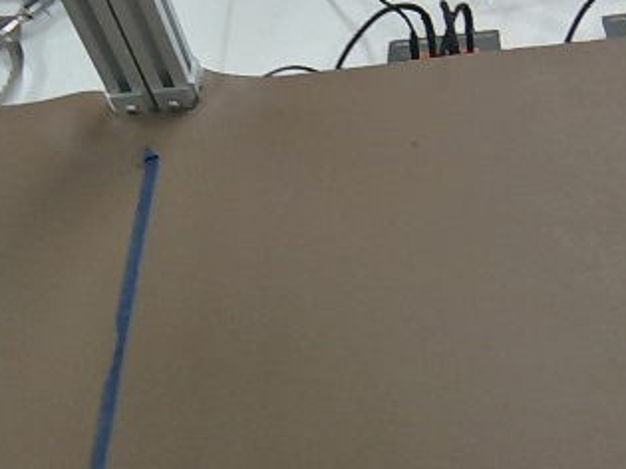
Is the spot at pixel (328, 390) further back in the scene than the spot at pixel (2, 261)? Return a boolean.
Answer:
false
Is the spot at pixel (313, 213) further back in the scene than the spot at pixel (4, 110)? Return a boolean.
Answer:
false
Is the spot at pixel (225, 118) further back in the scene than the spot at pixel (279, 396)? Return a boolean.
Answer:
true
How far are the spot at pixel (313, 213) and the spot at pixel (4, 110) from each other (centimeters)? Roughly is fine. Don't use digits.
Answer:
twenty-five centimetres
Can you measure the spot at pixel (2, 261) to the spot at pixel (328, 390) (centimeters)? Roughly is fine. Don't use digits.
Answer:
twenty-three centimetres
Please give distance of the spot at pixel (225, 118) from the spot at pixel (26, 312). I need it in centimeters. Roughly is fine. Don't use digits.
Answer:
eighteen centimetres
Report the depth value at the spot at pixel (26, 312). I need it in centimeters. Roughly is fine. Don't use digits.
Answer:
fifty-six centimetres
